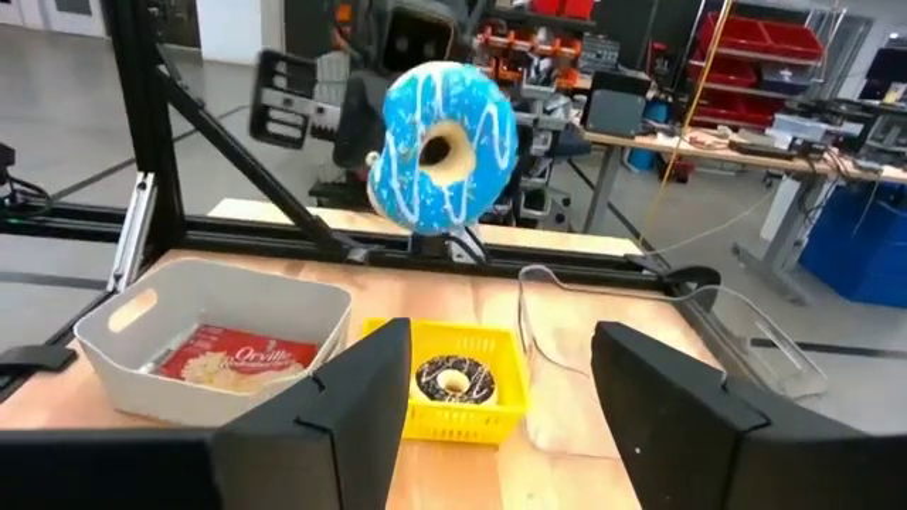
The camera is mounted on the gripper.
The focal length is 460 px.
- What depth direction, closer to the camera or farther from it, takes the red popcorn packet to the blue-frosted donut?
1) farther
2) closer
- 2) closer
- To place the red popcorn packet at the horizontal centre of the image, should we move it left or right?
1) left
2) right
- 2) right
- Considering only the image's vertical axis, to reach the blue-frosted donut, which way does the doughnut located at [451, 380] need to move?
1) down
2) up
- 2) up
